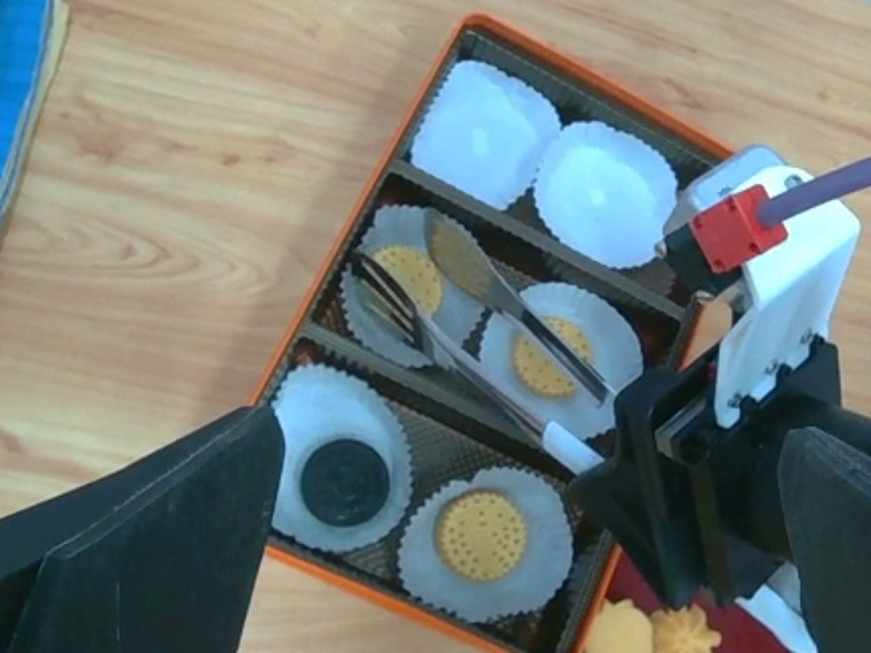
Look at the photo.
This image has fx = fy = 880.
### Is the golden cookie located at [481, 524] broader than 8.1 centimetres?
[A] Yes [B] No
[B] No

### Express, in the camera's frame, the shift needed to bring the golden cookie located at [481, 524] to the location of the orange tray located at [463, 437]: left/right, up/down, forward/back.
[A] left by 1.1 centimetres, up by 4.6 centimetres, forward by 1.2 centimetres [B] left by 1.1 centimetres, down by 4.6 centimetres, forward by 1.2 centimetres
[A] left by 1.1 centimetres, up by 4.6 centimetres, forward by 1.2 centimetres

